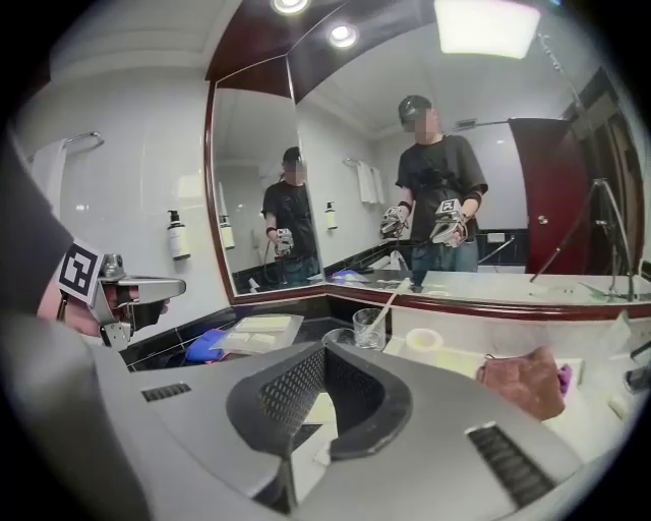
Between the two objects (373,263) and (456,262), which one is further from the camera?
(373,263)

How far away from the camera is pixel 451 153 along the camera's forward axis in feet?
1.856

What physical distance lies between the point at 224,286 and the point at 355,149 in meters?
1.465

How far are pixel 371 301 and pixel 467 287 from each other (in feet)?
1.642

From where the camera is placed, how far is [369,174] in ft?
4.090

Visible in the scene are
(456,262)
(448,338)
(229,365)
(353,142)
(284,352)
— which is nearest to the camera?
(229,365)

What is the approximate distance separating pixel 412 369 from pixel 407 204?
0.949 meters

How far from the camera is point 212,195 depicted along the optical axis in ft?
1.540

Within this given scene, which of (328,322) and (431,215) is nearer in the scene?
(328,322)

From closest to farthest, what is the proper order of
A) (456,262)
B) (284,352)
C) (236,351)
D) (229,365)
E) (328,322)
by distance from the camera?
(229,365), (284,352), (236,351), (328,322), (456,262)

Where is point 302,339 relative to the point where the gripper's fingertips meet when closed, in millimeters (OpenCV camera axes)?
(-70, 185, 339)

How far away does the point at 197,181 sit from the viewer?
434 mm

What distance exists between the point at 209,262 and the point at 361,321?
562 mm

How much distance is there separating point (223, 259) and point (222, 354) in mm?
331

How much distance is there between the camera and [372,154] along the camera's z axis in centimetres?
143.2

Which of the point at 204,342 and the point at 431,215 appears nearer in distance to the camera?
the point at 204,342

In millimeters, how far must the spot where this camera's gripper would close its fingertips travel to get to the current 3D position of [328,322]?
445

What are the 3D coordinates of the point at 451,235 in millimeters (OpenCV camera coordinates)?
(454, -100, 470)

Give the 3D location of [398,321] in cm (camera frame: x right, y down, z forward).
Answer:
(18.2, 15.0, 36.0)

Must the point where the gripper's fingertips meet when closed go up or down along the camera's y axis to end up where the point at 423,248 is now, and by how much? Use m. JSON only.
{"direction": "up", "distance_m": 0.135}

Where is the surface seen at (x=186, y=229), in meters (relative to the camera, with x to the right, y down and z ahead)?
(-0.499, -0.119, 0.425)

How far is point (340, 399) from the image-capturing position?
0.082 metres

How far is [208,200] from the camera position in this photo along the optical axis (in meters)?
0.468

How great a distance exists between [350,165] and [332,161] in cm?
22.9

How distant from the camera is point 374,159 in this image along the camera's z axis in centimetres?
146.3

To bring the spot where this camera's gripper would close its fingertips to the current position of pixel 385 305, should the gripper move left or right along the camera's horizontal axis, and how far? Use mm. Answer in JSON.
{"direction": "right", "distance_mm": 154}

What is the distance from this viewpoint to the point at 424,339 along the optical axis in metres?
0.229
